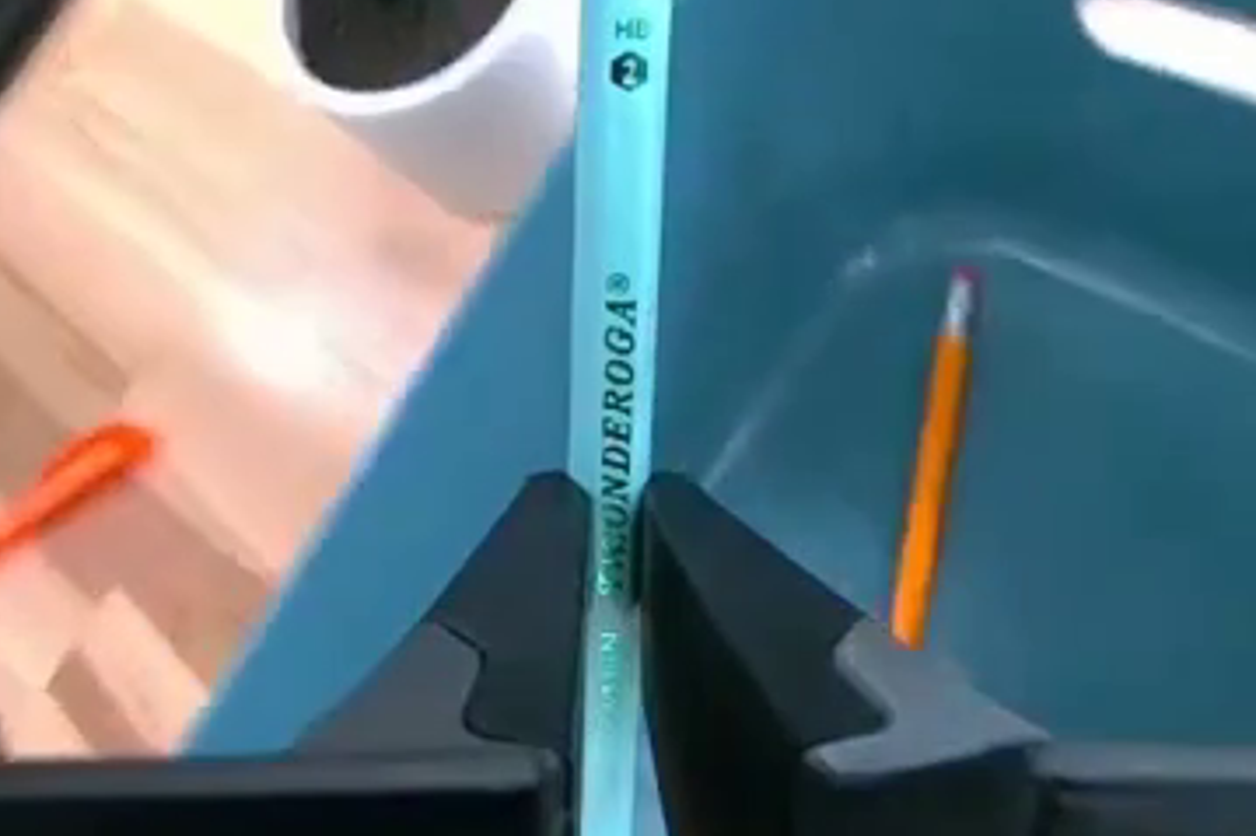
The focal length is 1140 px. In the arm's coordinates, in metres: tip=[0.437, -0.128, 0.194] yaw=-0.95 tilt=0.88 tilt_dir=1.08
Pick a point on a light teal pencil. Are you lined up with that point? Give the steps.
Light teal pencil: at (621, 117)
Going straight down, the gripper lands at: (948, 695)
Offset right in the picture ≈ 0.011 m, ignoring height (the point only appears left of the landing spot because of the viewpoint)
Offset up in the picture ≈ 0.028 m
Picture right, in the arm's axes = (cos(yaw), sin(yaw)) = (cos(-0.95), sin(-0.95)) = (0.582, -0.813)
Picture up, in the arm's axes = (-sin(yaw), cos(yaw)) = (0.813, 0.582)
Move = offset right × picture right + offset up × picture up = 0.011 × (0.582, -0.813) + 0.028 × (0.813, 0.582) = (0.029, 0.007) m
Goal = tip + move = (0.437, -0.128) + (0.029, 0.007) = (0.466, -0.121) m
Distance to move = √(0.029² + 0.007²) = 0.030 m
Lined up (within 0.02 m)? 0.030 ≥ 0.02, so no
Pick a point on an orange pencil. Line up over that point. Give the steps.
Orange pencil: at (932, 456)
Going straight down, the gripper lands at: (948, 695)
Offset right in the picture ≈ 0.004 m
Offset up in the picture ≈ 0.057 m
Picture right, in the arm's axes = (cos(yaw), sin(yaw)) = (cos(-0.95), sin(-0.95)) = (0.582, -0.813)
Picture up, in the arm's axes = (-sin(yaw), cos(yaw)) = (0.813, 0.582)
Move = offset right × picture right + offset up × picture up = 0.004 × (0.582, -0.813) + 0.057 × (0.813, 0.582) = (0.049, 0.030) m
Goal = tip + move = (0.437, -0.128) + (0.049, 0.030) = (0.486, -0.098) m
Distance to move = √(0.049² + 0.030²) = 0.057 m
Lined up before moving (within 0.02 m)? 0.057 ≥ 0.02, so no
